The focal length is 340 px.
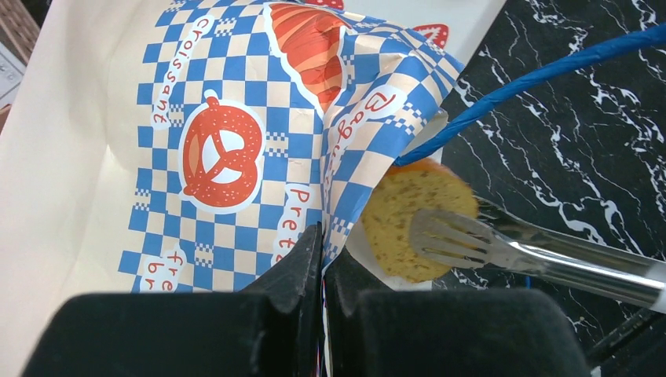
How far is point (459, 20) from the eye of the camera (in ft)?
1.36

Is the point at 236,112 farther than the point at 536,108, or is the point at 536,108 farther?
the point at 536,108

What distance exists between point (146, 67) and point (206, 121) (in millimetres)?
54

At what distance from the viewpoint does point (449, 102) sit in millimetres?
394

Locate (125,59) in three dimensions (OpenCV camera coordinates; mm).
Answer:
(-116, -76, 194)

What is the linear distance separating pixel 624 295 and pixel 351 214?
197 mm

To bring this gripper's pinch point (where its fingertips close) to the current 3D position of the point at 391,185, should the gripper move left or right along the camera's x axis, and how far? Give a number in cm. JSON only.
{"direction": "right", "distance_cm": 4.5}

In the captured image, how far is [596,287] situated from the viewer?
202mm

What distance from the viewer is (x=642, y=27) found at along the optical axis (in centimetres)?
43.3

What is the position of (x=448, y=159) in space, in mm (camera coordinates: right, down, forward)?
(136, -36, 379)

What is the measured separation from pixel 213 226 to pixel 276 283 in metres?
0.10

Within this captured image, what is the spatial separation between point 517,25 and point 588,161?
0.618 feet

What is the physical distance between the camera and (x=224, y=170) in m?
0.17

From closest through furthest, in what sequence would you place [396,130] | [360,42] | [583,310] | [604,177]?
1. [396,130]
2. [360,42]
3. [583,310]
4. [604,177]

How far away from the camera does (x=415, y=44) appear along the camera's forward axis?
143mm

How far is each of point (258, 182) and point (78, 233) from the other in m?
0.13

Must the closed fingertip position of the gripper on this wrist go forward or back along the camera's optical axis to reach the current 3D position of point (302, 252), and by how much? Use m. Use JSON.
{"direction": "back", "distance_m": 0.037}

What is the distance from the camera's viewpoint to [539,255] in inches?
8.24

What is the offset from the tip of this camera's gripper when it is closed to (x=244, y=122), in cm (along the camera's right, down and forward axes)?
(-3.9, -5.3, 1.8)

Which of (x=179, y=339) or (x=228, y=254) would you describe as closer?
(x=179, y=339)

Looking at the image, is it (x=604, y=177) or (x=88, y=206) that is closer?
(x=88, y=206)

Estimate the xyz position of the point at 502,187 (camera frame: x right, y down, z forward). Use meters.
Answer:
(0.195, -0.005, 0.375)

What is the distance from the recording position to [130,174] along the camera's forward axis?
0.650ft

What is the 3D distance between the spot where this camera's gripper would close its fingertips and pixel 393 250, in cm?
12.3

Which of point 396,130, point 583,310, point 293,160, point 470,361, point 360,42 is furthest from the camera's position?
point 583,310

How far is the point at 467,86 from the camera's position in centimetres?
40.0

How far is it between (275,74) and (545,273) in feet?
0.66
